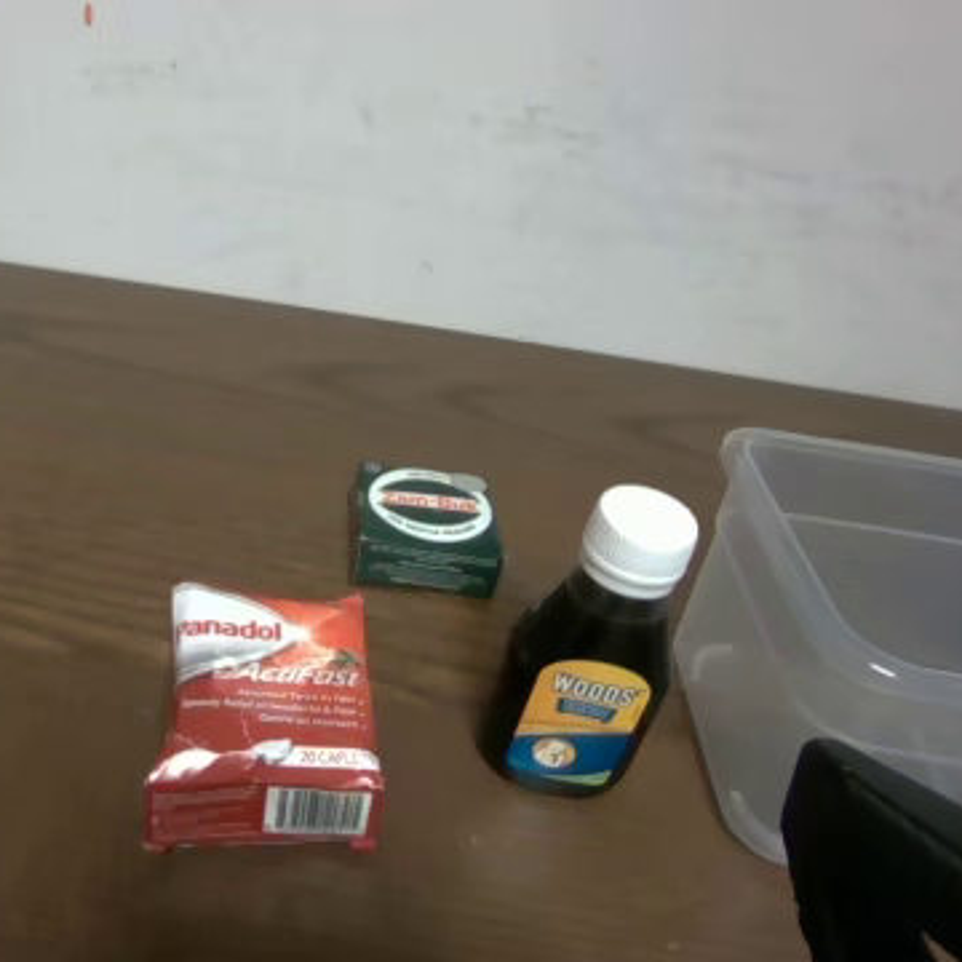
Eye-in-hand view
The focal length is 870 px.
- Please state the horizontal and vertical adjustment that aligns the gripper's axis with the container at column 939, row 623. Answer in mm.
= right 248, down 143
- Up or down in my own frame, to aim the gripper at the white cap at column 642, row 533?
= down
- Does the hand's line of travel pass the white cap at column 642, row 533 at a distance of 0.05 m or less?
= Nope
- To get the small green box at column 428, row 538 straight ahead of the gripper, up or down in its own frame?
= down
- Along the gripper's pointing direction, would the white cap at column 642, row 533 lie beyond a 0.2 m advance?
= Nope
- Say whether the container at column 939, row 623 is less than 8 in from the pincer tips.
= Nope
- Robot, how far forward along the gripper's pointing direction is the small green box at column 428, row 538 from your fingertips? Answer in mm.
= 249
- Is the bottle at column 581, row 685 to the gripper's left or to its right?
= right
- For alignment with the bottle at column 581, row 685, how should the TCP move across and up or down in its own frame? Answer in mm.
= right 70, down 101
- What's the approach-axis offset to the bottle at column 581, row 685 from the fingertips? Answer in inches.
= 5.5
